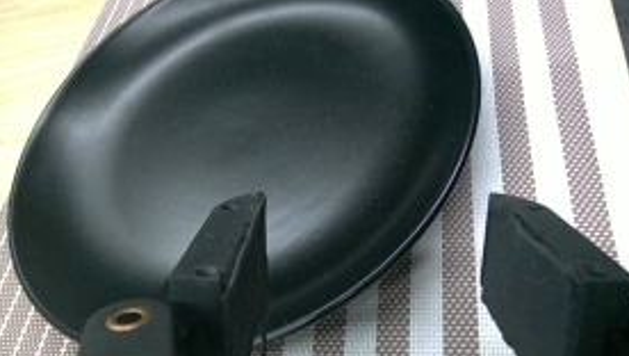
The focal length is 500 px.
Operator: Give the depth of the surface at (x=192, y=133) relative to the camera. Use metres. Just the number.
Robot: 0.25
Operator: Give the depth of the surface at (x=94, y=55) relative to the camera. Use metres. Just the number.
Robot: 0.27
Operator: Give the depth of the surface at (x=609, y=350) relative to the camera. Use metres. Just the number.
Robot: 0.07
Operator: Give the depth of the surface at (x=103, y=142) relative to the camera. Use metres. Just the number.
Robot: 0.27
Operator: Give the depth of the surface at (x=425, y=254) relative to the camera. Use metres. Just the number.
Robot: 0.18
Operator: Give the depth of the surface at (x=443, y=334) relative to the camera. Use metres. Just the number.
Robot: 0.16
